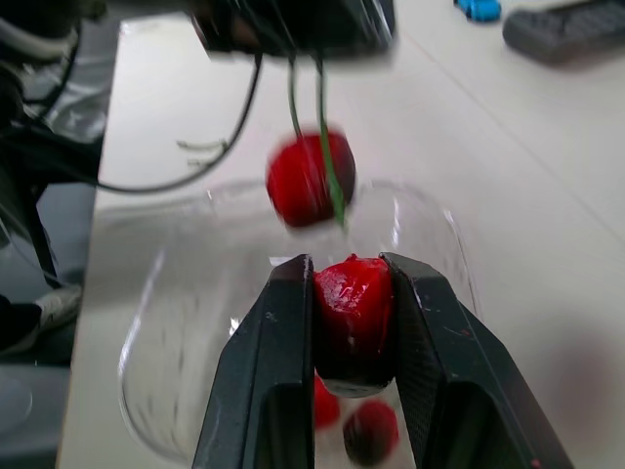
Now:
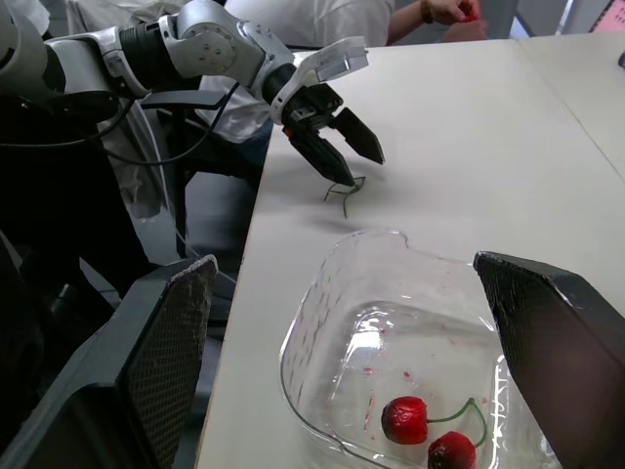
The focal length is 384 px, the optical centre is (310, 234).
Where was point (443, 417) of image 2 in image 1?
hidden
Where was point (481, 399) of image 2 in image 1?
hidden
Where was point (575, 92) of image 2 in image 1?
[423, 32]
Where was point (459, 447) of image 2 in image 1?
[375, 417]
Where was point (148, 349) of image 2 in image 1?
on the gripper
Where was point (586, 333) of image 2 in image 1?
on the gripper
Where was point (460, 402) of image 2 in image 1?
hidden
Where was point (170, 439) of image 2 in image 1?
on the gripper
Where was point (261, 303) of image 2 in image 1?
[115, 311]
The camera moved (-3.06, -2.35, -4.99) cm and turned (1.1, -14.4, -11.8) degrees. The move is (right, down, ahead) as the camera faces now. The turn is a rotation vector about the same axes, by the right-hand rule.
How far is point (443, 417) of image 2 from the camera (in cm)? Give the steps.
Same point in image 1: hidden, so can't triangulate
Depth: about 25.5 cm
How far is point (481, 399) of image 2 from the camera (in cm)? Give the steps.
Same point in image 1: hidden, so can't triangulate
Depth: about 25.9 cm
